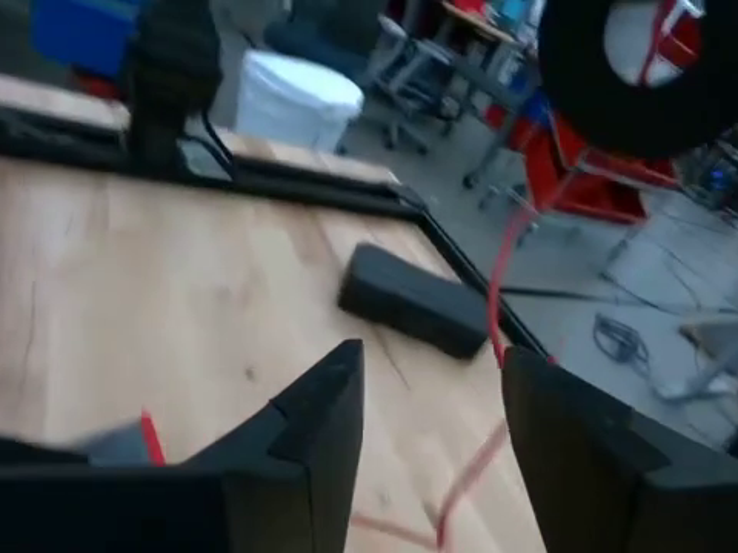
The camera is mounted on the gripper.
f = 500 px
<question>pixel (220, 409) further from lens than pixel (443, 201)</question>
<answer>no</answer>
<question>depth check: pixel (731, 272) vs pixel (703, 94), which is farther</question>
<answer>pixel (731, 272)</answer>
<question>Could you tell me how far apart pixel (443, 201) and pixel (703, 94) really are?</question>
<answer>about 2.98m</answer>
